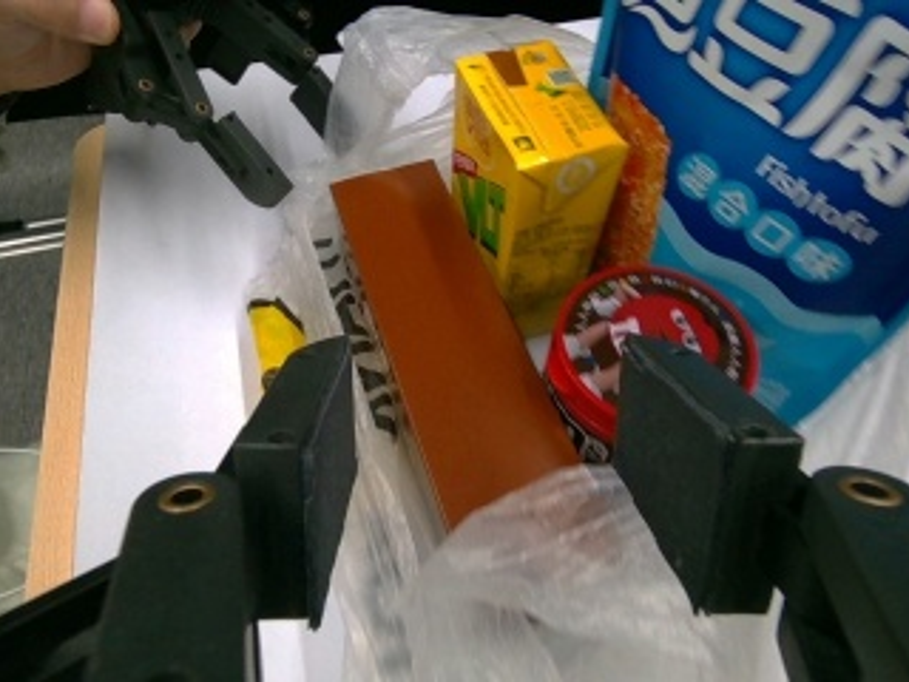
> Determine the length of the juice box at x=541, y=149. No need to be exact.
0.12 meters.
